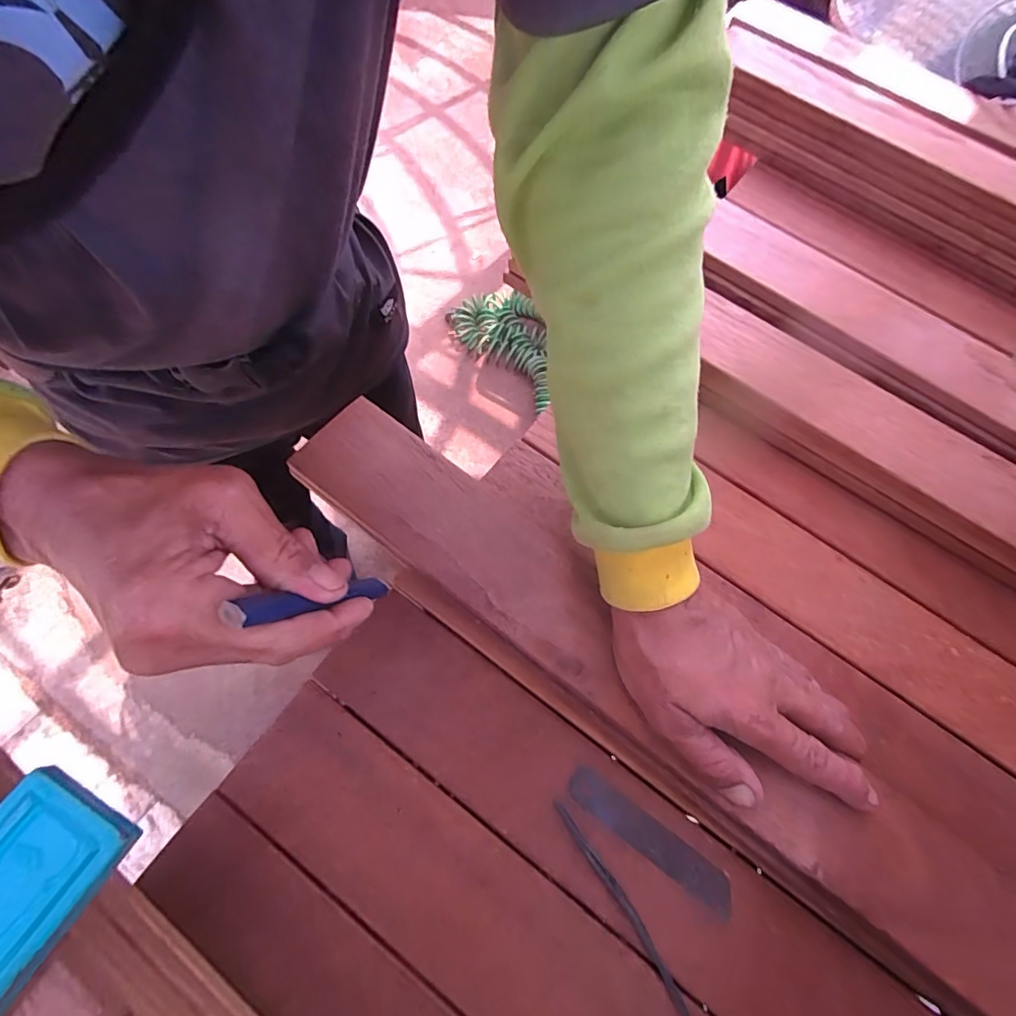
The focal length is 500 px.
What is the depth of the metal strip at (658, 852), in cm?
26.4
